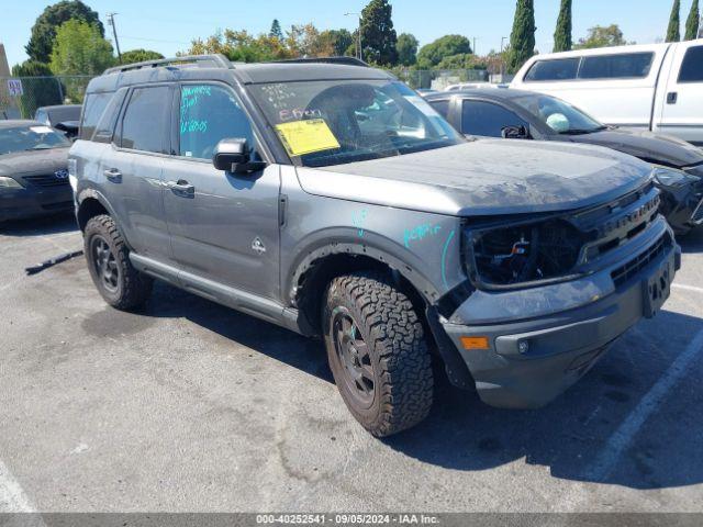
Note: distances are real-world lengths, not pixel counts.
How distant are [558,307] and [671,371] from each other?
1.64 meters

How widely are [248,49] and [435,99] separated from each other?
30.5 m

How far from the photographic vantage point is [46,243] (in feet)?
25.3

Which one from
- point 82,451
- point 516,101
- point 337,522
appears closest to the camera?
point 337,522

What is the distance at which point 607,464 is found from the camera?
9.16 ft

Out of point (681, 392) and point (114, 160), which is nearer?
point (681, 392)

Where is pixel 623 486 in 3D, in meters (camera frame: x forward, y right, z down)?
(2.64, 1.24, 1.02)

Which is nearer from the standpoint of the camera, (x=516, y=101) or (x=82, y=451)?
(x=82, y=451)

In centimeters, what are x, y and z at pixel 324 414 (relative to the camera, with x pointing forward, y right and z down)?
(337, -16, 88)

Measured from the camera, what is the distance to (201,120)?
12.7 feet

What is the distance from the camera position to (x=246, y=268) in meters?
3.55

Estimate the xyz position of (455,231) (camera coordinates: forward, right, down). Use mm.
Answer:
(2471, 442, -138)

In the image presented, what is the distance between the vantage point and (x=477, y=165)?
3.06 m

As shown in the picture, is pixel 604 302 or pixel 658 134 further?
pixel 658 134

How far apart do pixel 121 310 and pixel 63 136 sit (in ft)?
20.7

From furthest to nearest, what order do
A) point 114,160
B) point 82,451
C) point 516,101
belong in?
point 516,101, point 114,160, point 82,451

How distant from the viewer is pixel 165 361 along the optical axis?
413 centimetres

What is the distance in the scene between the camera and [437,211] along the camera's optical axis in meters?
2.52

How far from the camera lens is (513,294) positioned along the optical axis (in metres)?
2.47

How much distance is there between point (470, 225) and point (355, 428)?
1389mm

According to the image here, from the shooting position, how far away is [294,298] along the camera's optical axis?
129 inches

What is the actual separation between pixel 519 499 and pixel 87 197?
13.7 feet

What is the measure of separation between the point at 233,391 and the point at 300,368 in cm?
49
